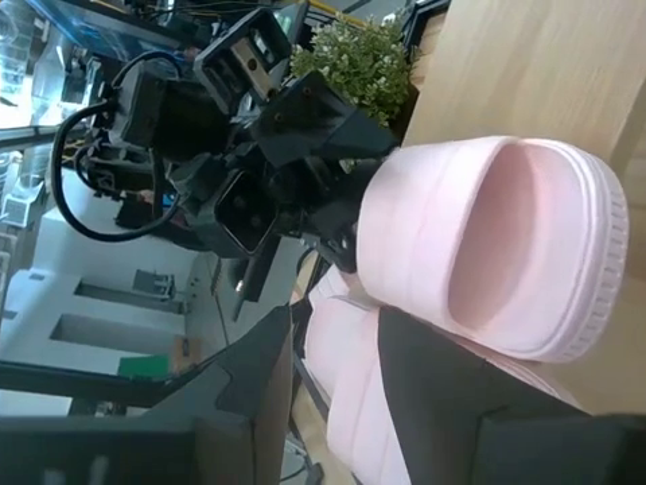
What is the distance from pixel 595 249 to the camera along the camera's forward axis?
177mm

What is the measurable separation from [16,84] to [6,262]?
1.979 metres

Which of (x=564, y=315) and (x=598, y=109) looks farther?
(x=598, y=109)

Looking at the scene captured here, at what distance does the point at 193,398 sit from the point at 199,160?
252 mm

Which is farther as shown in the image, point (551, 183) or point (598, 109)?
point (598, 109)

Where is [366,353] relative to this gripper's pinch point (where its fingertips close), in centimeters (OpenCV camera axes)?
(2.1, 4.7, 15.2)

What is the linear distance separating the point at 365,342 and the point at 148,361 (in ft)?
19.245

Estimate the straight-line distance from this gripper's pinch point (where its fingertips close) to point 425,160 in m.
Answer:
0.135

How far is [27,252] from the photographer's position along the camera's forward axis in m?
5.064

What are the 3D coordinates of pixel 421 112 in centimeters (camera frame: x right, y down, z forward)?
(8.8, -11.6, 39.6)

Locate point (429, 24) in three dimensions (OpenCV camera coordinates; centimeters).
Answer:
(16.9, -34.6, 70.4)

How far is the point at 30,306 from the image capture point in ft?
16.468

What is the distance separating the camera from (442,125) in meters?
0.367

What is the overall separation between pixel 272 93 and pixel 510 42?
0.183 m

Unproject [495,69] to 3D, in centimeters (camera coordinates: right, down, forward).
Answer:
(12.6, -12.6, 32.5)

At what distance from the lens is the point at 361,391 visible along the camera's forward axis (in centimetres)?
25.3

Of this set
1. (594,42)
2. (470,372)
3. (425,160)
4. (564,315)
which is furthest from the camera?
(594,42)

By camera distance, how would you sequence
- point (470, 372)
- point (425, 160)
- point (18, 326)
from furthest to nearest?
point (18, 326) > point (425, 160) > point (470, 372)

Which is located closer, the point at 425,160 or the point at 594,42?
the point at 425,160

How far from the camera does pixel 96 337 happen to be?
5291 mm

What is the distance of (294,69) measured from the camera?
1.677 feet

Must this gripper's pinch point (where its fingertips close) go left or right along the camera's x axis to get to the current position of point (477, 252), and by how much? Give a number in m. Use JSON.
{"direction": "right", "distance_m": 0.068}

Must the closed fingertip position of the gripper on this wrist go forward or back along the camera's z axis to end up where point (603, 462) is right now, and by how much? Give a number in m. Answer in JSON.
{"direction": "back", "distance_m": 0.068}

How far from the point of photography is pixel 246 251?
0.280 metres

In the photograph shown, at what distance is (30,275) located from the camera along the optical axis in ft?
16.740

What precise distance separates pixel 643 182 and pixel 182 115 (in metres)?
0.343

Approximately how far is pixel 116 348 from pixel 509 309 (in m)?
5.974
